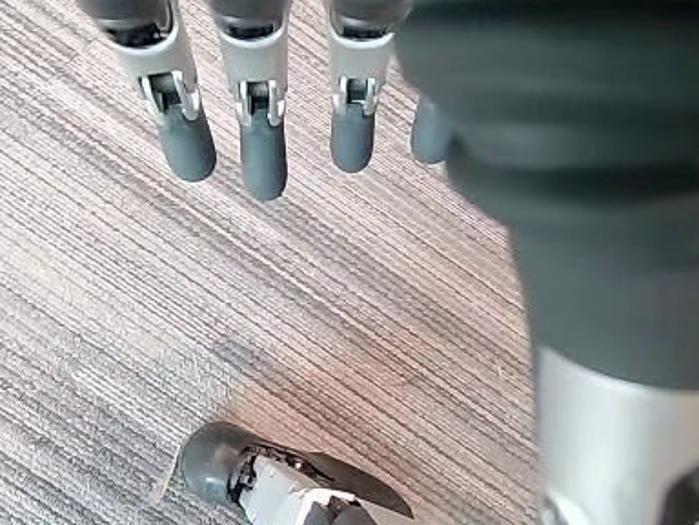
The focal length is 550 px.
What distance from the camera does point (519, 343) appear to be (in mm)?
533

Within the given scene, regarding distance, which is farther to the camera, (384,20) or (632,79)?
(384,20)

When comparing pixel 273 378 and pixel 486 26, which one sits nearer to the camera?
pixel 486 26

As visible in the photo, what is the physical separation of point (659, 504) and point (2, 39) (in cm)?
59.8

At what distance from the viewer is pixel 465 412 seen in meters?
0.500

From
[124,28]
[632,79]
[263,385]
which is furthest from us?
[263,385]

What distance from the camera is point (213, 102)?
20.58 inches

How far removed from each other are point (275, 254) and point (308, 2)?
0.273m

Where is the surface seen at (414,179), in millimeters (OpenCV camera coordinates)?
(63, -83, 550)

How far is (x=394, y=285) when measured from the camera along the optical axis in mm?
516

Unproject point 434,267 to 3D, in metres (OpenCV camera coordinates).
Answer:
(0.080, 0.004, 0.531)

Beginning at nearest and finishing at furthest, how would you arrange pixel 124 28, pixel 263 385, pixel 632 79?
pixel 632 79
pixel 124 28
pixel 263 385

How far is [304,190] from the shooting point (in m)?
0.520

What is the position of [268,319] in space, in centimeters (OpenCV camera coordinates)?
(-7.3, 5.1, 48.5)

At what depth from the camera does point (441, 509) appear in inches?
18.66

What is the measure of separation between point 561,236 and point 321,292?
450 mm

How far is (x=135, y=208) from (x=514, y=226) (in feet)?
1.574

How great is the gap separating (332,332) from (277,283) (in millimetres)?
66

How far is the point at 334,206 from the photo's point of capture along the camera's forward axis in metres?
0.523

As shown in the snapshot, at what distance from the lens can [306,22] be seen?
0.563 meters

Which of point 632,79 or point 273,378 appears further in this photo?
point 273,378

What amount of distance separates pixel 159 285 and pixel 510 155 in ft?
1.515

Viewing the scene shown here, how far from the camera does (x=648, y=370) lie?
0.182 feet
